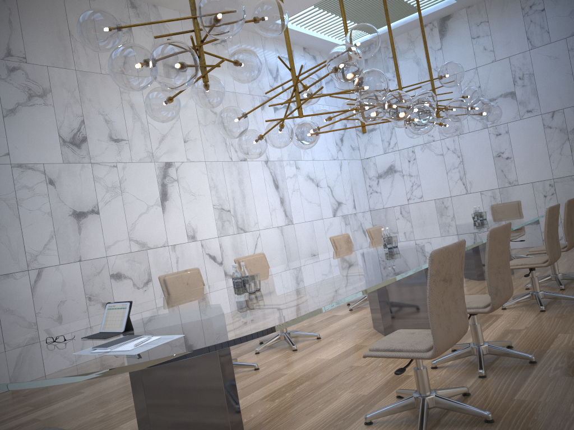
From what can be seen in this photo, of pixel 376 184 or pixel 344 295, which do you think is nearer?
pixel 344 295

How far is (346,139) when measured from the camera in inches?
456

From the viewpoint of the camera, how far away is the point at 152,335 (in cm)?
243

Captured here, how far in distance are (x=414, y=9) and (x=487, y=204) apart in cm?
424

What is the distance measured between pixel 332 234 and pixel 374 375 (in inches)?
269

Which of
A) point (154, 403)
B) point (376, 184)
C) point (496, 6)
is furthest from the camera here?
point (376, 184)

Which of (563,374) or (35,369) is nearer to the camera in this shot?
(35,369)

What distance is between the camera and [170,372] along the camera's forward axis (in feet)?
8.83

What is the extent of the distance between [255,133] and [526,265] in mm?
3007

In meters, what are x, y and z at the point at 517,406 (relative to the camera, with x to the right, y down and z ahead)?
(1.32, 1.10, 2.85)

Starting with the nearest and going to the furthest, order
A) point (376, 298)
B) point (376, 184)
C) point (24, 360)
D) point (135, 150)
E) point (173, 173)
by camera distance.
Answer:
point (24, 360) → point (376, 298) → point (135, 150) → point (173, 173) → point (376, 184)

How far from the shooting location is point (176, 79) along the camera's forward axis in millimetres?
2772

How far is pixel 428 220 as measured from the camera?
11052 millimetres

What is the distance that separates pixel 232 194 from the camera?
27.8 feet

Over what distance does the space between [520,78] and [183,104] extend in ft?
21.2

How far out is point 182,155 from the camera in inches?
305

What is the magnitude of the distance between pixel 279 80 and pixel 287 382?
7.18 m

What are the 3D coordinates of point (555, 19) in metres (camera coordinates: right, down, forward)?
(4.95, -3.61, 9.17)

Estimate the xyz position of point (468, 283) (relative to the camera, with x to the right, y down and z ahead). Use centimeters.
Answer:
(258, 97, 706)

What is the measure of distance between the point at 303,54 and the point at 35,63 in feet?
19.6

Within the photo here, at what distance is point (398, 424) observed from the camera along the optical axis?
289cm

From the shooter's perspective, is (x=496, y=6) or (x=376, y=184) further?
(x=376, y=184)

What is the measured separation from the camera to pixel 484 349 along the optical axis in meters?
3.66
